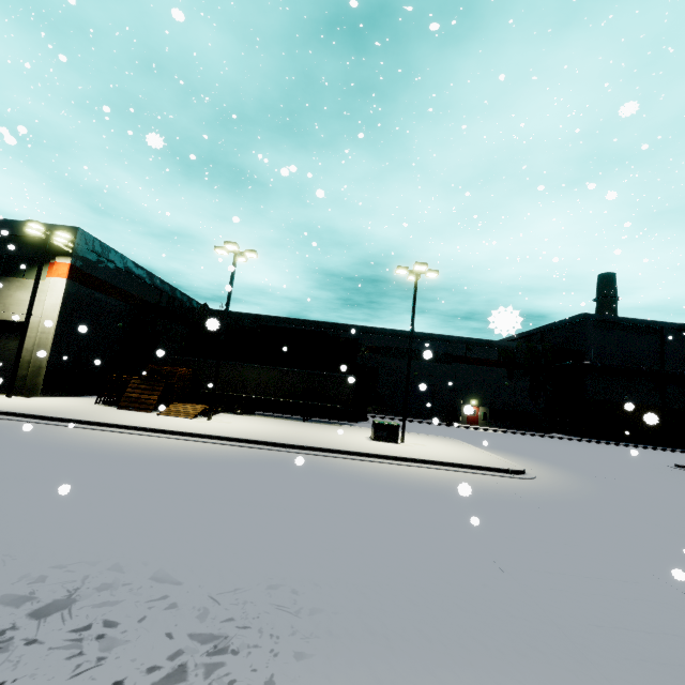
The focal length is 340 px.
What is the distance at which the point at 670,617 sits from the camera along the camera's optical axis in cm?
491

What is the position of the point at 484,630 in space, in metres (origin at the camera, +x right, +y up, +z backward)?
(1.71, -3.49, -4.14)

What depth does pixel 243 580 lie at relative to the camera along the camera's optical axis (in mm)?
4613

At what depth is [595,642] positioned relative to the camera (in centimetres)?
415

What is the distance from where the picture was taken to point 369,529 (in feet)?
22.5

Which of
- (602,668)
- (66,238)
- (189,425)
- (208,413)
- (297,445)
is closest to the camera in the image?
(602,668)

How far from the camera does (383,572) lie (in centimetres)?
527

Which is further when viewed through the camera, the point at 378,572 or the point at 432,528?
the point at 432,528

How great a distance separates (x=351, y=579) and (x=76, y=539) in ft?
13.7

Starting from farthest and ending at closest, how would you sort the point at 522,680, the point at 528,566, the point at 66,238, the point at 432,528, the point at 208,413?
the point at 66,238 → the point at 208,413 → the point at 432,528 → the point at 528,566 → the point at 522,680

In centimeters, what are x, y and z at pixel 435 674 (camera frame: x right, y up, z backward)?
(91, -327, -338)

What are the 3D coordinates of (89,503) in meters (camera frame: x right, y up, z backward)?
(-4.87, -3.10, -6.59)

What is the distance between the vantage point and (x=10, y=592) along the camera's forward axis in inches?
153

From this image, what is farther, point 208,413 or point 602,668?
point 208,413

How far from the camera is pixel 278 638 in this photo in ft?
11.9

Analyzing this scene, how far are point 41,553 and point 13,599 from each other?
42.5 inches

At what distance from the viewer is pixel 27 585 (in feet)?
13.2

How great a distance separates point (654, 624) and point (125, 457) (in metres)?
12.1

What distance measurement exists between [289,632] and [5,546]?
429 centimetres

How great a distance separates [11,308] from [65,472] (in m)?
20.1

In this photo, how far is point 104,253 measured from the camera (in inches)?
966

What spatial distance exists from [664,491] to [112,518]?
65.2 ft

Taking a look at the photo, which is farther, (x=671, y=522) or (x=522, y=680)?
(x=671, y=522)
